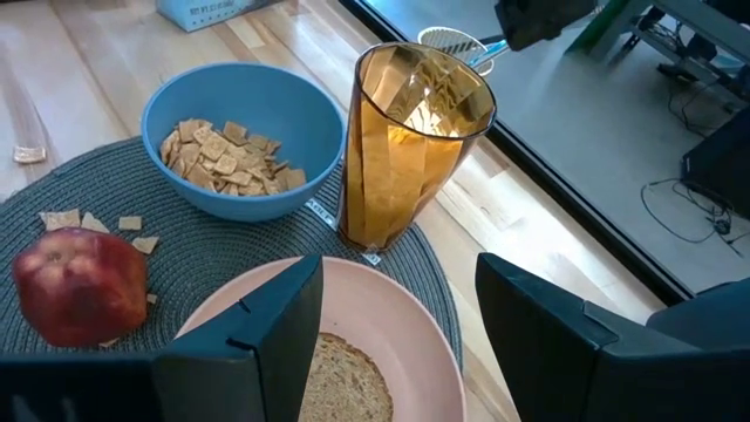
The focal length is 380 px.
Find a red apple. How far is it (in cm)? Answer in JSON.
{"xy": [79, 273], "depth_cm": 20.0}
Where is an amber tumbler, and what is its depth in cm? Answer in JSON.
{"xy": [423, 100], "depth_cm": 26.8}
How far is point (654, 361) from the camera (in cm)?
5.2
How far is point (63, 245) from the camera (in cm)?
20.5
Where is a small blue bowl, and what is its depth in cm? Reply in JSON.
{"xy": [251, 94], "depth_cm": 34.9}
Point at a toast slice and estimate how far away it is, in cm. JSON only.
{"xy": [347, 396], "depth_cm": 26.3}
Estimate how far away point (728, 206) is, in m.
2.022
